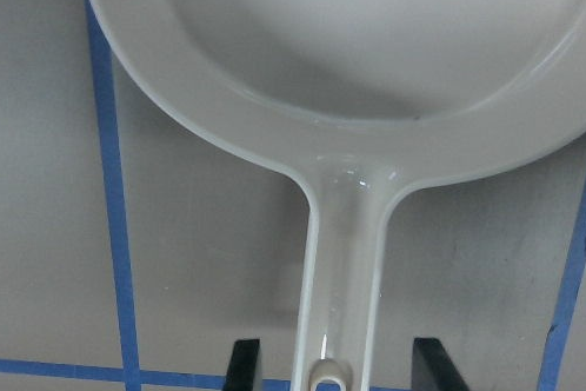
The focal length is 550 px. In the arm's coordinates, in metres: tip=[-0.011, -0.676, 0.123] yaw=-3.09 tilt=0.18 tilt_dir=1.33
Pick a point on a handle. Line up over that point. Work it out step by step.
Handle: at (352, 201)
Spot straight below the gripper: (340, 285)
Offset right in the picture ≈ 0.004 m
Offset up in the picture ≈ 0.028 m
Picture right, in the arm's axes = (cos(yaw), sin(yaw)) = (cos(-3.09), sin(-3.09)) = (-0.999, -0.052)
Picture up, in the arm's axes = (-sin(yaw), cos(yaw)) = (0.052, -0.999)
Move = offset right × picture right + offset up × picture up = 0.004 × (-0.999, -0.052) + 0.028 × (0.052, -0.999) = (-0.003, -0.028) m
Target = tip + move = (-0.011, -0.676) + (-0.003, -0.028) = (-0.014, -0.704) m
Distance to move = √((-0.003)² + (-0.028)²) = 0.028 m
Lined up before moving (within 0.02 m)? 0.028 ≥ 0.02, so no
